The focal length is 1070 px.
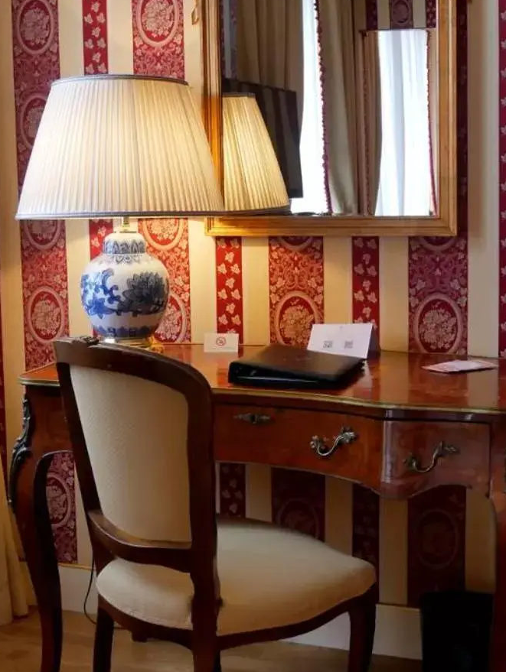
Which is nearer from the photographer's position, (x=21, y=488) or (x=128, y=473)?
(x=128, y=473)

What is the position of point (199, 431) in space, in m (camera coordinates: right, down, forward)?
(-0.09, 0.16, 1.81)

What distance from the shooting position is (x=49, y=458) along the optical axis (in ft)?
7.98

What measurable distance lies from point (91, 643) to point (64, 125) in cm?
135

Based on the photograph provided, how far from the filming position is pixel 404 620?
108 inches

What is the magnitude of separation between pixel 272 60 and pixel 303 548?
3.98 ft

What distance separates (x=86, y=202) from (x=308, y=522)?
1.03 meters

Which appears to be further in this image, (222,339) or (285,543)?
(222,339)

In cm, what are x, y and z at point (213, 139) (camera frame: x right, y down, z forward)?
(-10, -50, 273)

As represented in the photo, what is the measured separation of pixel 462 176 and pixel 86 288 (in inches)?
36.9

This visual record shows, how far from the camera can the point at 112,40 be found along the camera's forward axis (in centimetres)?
284

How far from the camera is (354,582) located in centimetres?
211

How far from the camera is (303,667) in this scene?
2675 mm

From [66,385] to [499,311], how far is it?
3.63ft

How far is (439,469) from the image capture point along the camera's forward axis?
2105 mm

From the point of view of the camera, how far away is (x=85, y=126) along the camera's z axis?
2418 mm

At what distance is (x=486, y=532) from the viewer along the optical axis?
267 cm

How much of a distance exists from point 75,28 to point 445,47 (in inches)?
40.0

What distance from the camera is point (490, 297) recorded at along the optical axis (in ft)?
8.45

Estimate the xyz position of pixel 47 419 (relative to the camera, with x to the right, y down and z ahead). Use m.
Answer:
(-0.46, 0.18, 2.41)
